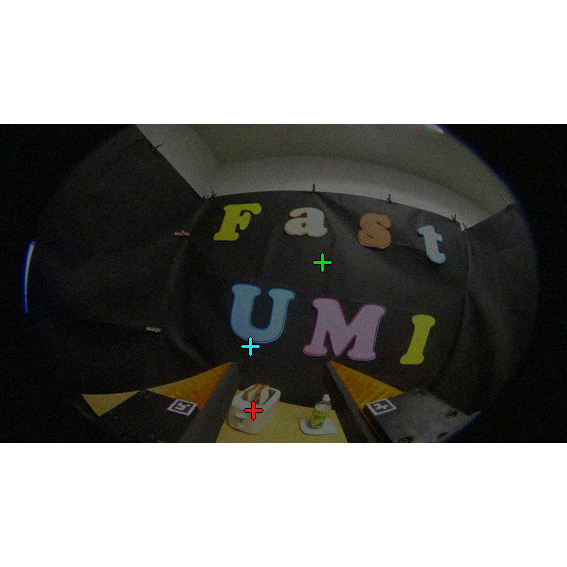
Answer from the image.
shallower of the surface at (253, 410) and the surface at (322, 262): the surface at (253, 410)
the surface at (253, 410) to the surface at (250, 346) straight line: 461 millimetres
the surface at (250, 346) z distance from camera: 839 millimetres
